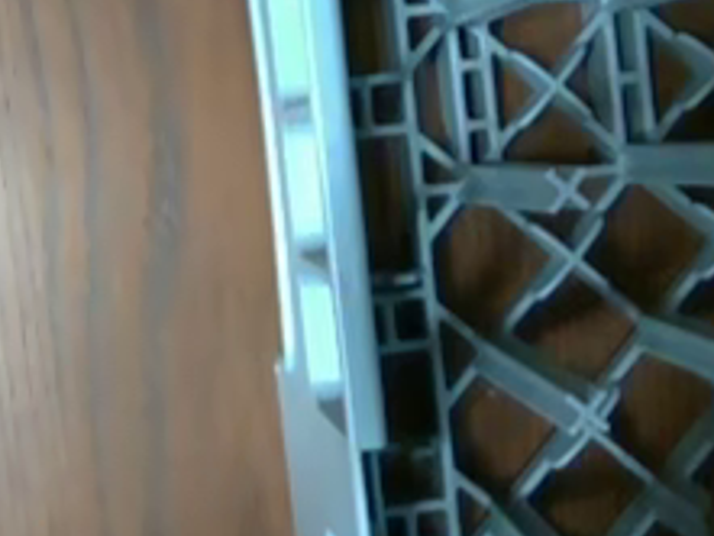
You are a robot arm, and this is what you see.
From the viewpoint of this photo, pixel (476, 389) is 34.4cm away.
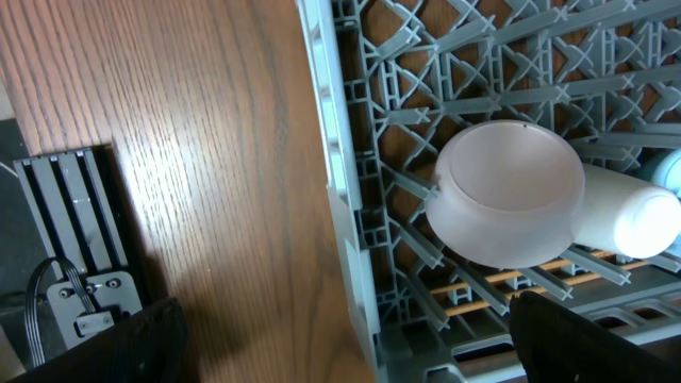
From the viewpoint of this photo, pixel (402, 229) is 32.3cm away.
